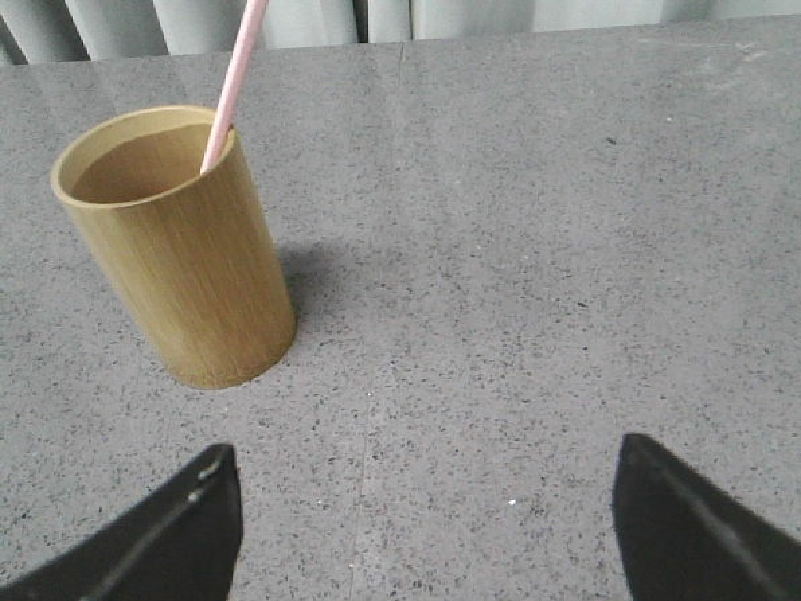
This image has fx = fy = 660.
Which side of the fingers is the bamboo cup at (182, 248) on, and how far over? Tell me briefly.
Estimate: 111 mm to the left.
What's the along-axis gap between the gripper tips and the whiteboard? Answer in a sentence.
I'd need a view that shows the whiteboard, and this one doesn't.
